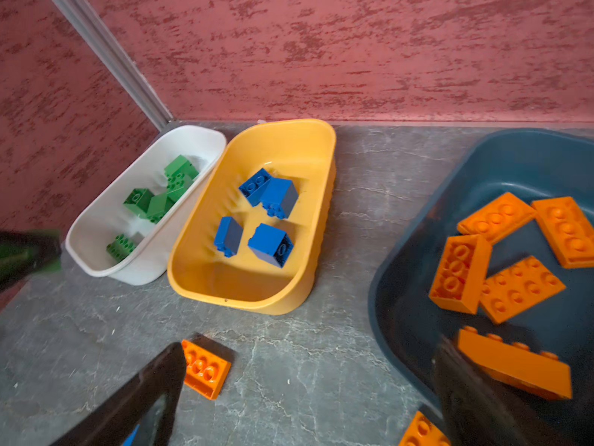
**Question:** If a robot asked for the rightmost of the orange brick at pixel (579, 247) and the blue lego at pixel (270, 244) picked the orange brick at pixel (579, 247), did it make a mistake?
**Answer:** no

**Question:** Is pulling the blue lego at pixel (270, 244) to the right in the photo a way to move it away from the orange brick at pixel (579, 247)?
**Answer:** no

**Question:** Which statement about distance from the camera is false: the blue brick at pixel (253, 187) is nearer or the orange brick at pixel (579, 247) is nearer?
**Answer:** the blue brick is nearer

